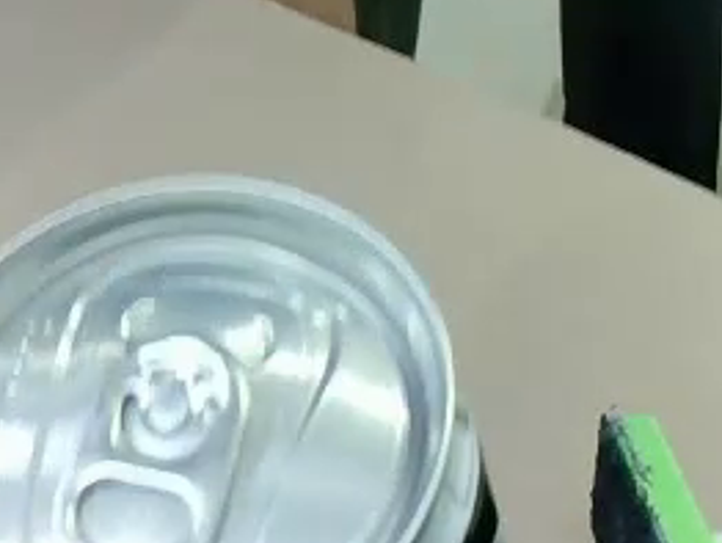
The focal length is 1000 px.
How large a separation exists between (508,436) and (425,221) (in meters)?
0.062

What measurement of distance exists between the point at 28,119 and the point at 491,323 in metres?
0.151

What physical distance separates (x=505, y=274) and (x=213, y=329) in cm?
15.8

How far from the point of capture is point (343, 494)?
0.089m

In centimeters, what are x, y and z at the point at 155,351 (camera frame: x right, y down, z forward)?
(-2.0, 0.8, 9.6)

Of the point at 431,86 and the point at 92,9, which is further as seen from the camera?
the point at 92,9

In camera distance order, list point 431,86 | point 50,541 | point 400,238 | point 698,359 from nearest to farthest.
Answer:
point 50,541, point 698,359, point 400,238, point 431,86

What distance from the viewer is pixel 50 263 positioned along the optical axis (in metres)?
0.103

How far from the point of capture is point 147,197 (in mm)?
106

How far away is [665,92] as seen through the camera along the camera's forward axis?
3.216 feet

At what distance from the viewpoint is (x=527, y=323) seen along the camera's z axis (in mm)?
239

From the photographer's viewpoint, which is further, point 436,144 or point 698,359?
point 436,144

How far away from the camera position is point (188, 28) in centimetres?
30.2

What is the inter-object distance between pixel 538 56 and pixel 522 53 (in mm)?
26

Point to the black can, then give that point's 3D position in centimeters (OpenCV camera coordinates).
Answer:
(183, 456), at (-1.6, 1.7, 9.0)

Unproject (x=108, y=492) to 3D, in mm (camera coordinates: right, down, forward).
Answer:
(-23, 21, 89)

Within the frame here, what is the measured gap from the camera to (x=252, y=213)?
0.342 feet

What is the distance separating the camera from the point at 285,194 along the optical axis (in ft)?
0.342
